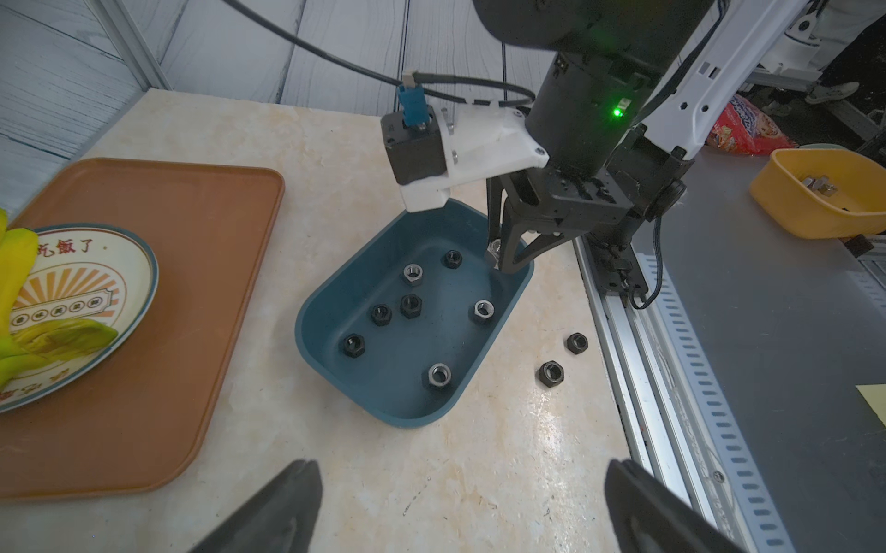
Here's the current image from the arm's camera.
**tcp to the box seen at [384, 379] along the approach axis, how far
In mm, please.**
approximately 184 mm

**Say whether the arm needs to shift left or right to align with the box seen at [384, 379].**
left

